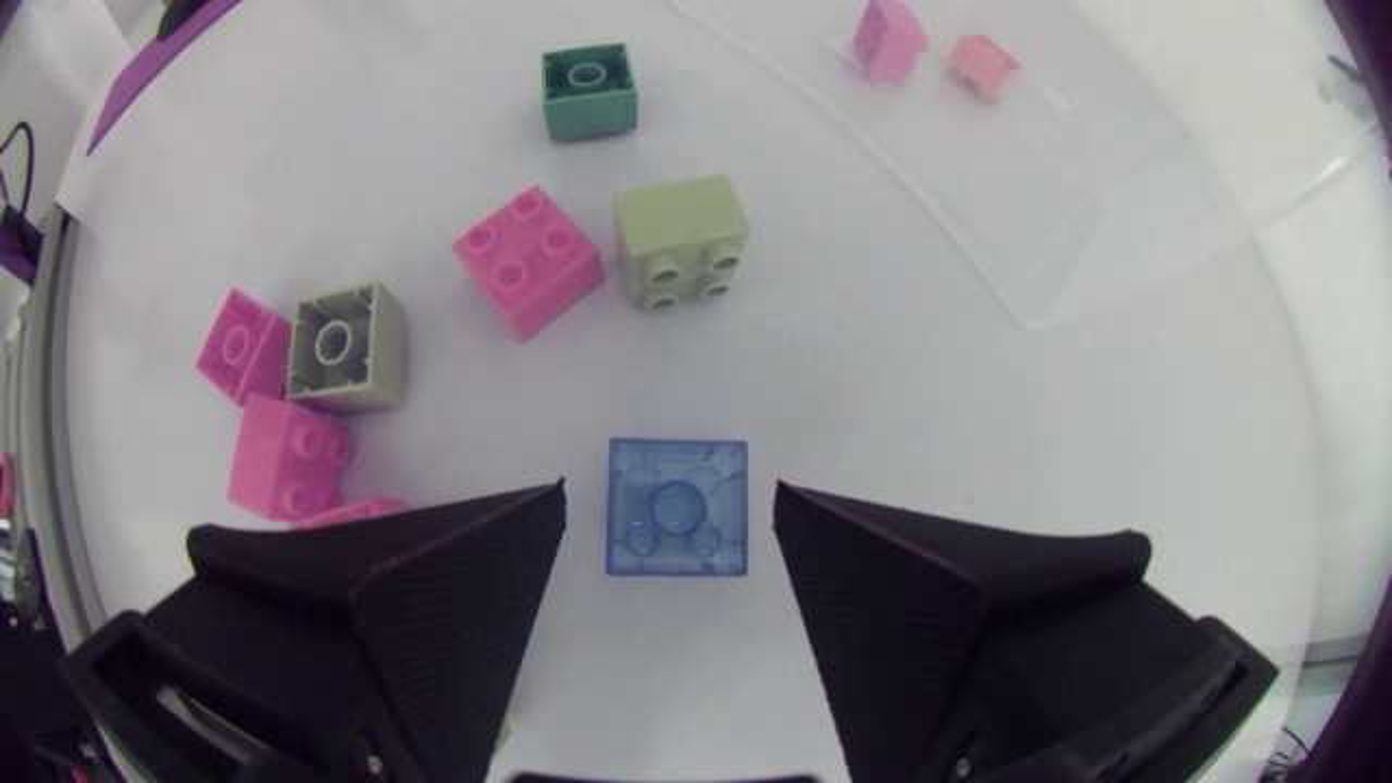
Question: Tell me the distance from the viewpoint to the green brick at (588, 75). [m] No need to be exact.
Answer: I'd say 0.15 meters.

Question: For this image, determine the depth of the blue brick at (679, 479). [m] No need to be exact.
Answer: I'd say 0.11 meters.

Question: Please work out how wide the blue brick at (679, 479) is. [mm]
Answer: 31 millimeters wide.

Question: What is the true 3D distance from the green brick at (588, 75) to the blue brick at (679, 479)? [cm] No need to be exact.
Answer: About 14 centimeters apart.

